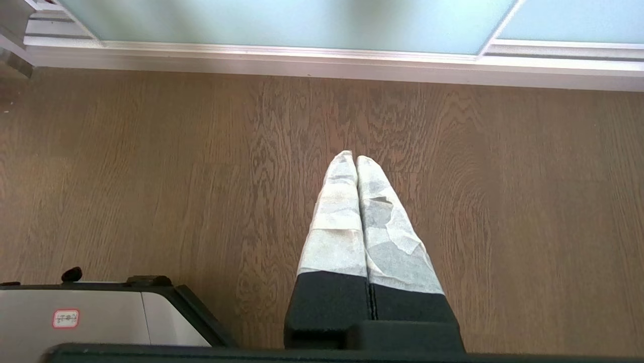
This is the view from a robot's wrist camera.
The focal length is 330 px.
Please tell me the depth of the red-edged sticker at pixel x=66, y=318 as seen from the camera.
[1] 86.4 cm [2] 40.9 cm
[2]
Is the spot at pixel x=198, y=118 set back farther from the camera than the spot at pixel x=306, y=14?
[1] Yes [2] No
[1]
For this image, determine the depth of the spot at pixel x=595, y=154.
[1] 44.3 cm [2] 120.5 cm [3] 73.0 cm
[3]
